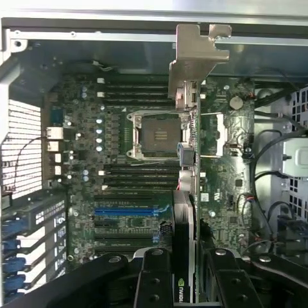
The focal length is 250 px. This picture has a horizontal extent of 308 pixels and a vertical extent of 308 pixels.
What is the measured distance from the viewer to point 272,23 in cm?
22.8

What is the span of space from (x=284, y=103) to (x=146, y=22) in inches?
10.80

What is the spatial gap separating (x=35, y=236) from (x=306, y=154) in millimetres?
342

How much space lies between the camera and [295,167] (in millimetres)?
299

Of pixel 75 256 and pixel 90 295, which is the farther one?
pixel 75 256

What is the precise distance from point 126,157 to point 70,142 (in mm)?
88

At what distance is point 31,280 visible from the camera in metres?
0.294

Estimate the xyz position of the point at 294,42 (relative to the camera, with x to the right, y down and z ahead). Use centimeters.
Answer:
(13.4, -10.7, 22.9)

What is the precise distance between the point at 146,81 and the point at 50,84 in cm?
13.3

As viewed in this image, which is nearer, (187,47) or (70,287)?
(70,287)

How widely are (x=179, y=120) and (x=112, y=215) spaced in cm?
18.0

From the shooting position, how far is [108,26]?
23.6 cm

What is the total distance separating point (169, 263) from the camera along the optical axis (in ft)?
0.320

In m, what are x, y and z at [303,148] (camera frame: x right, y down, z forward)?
(0.184, -0.008, 0.298)

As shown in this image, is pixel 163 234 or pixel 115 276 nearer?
pixel 115 276

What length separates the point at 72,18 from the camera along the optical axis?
0.238m

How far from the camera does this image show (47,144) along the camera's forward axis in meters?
0.367

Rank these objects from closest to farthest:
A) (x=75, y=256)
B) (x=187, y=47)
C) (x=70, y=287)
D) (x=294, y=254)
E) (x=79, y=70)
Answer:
(x=70, y=287)
(x=187, y=47)
(x=294, y=254)
(x=79, y=70)
(x=75, y=256)

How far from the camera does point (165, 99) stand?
0.381 meters

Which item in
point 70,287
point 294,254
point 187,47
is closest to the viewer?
point 70,287

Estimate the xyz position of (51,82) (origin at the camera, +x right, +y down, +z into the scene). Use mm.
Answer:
(-130, -91, 332)

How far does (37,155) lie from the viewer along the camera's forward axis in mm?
347

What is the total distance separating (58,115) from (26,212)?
158mm
